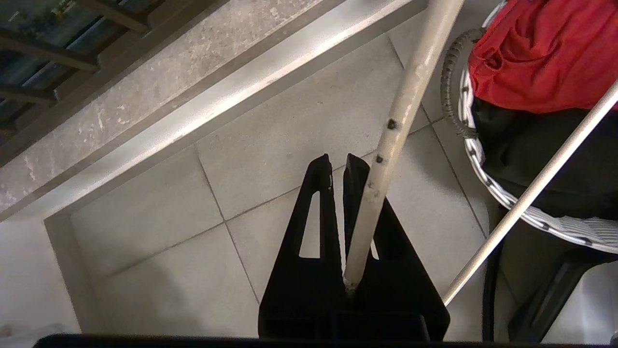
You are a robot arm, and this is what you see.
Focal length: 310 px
- the spot at pixel (330,60) depth value: 76.1 centimeters.
- sensor-to-spot at pixel (262,31) distance: 53.1 centimeters.
- depth at the spot at pixel (222,310): 92.9 centimeters.
- Euclidean distance the spot at pixel (151,41) to the spot at pixel (535,152): 61.4 centimeters.
- the spot at pixel (234,87) observed depth: 72.5 centimeters.
- spatial distance the spot at pixel (262,31) to the spot at pixel (298,178): 39.2 centimeters.
